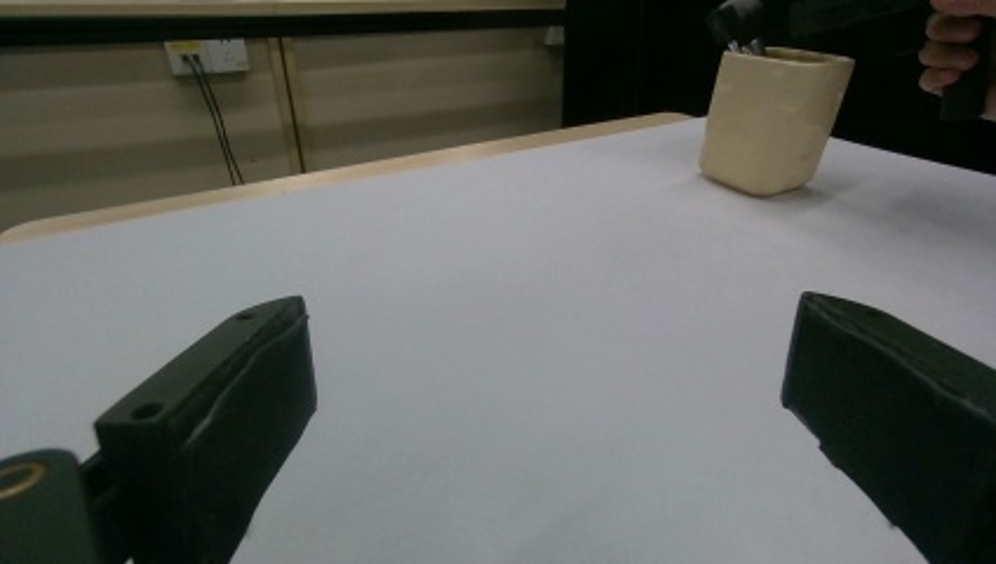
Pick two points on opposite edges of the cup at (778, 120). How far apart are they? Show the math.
Physical span ≈ 9.7 cm
Edge pixels: (712, 104), (829, 133)
Span in the image = √((829 - 712)² + (133 - 104)²) = 121 px
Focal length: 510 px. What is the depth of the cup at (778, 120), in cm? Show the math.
Depth = focal length · physical span / span in the image = 510 · 9.7 / 121 = 40.9 cm
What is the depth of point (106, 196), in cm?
123.1
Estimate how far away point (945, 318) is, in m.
0.293
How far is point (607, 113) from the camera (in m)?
1.539
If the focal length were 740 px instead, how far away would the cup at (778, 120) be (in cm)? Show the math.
Depth = focal length · physical span / span in the image = 740 · 9.7 / 121 = 59.3 cm
